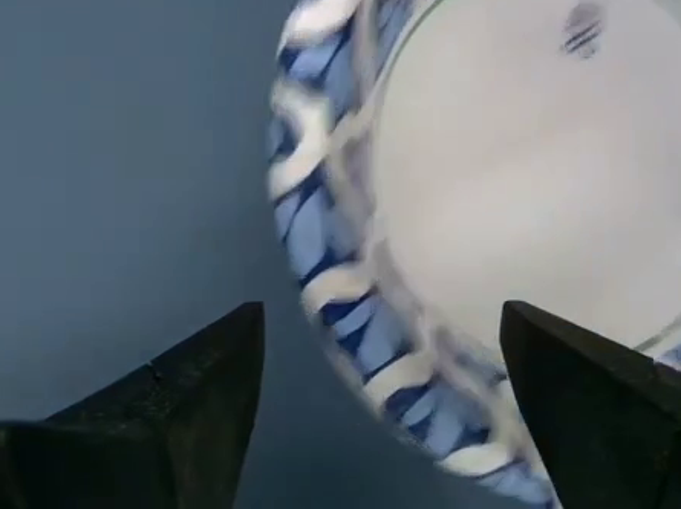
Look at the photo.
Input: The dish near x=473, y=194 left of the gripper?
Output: Nope.
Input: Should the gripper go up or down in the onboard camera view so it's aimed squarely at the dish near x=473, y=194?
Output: Up, as the camera sees it.
